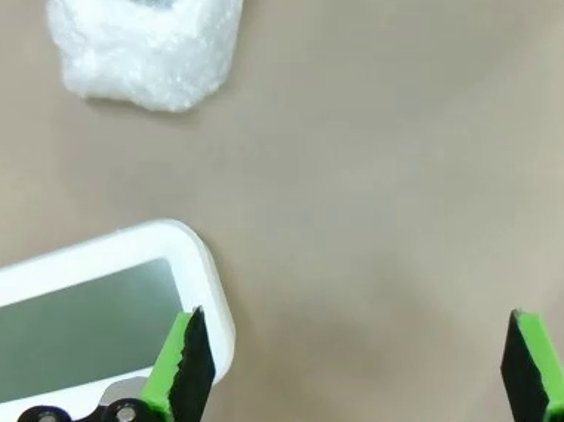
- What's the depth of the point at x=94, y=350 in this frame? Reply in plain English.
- Somewhere near 207 mm.
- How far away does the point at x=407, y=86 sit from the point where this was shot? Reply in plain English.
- It's 267 mm away.
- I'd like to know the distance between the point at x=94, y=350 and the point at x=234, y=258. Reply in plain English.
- I'd say 82 mm.
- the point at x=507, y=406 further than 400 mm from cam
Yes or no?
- no
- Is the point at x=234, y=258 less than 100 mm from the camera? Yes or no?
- no
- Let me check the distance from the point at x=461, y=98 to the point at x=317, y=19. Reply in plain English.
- Straight line: 86 mm.
